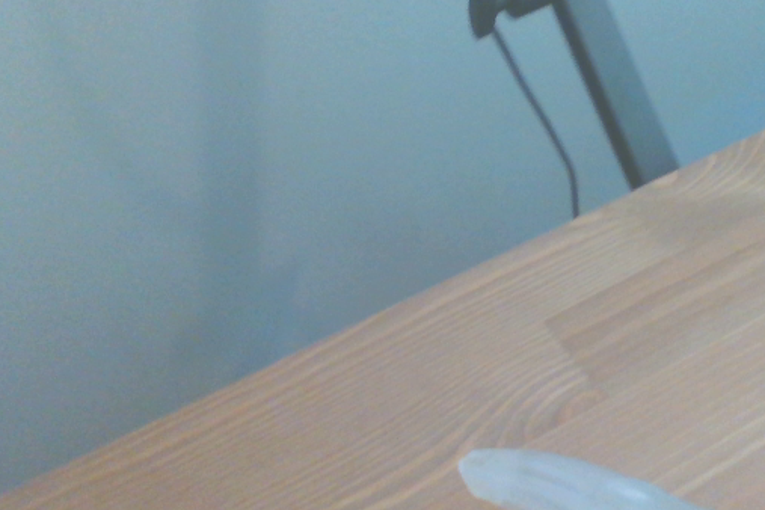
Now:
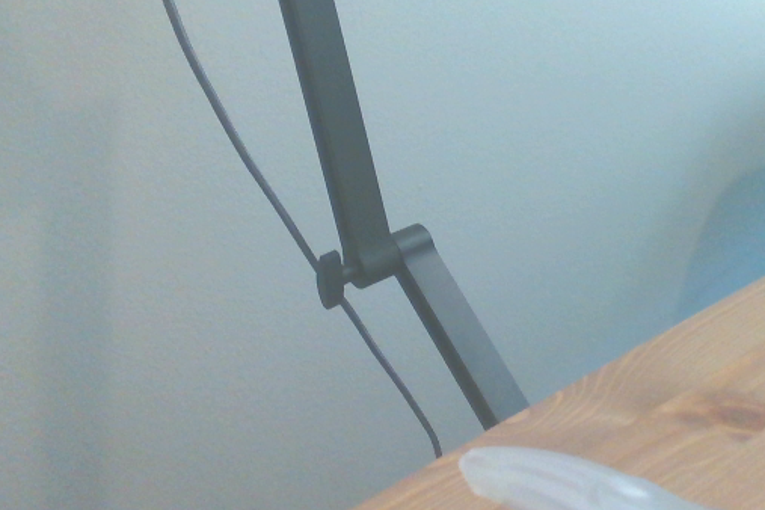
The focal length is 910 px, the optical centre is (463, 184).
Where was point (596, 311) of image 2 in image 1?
[758, 35]
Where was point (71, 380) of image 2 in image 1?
[229, 77]
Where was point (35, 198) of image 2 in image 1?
out of view
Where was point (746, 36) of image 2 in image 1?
out of view
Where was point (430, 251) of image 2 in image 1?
out of view
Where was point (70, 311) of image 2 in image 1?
[224, 11]
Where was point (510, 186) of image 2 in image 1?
out of view
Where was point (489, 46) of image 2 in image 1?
out of view
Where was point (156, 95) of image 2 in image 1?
out of view
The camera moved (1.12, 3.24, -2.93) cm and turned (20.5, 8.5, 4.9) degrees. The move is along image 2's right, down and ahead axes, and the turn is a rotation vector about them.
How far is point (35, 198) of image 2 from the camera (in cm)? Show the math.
In image 1: out of view, so can't triangulate
Depth ≈ 55.0 cm
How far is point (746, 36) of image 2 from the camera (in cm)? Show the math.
In image 1: out of view, so can't triangulate
Depth ≈ 93.0 cm
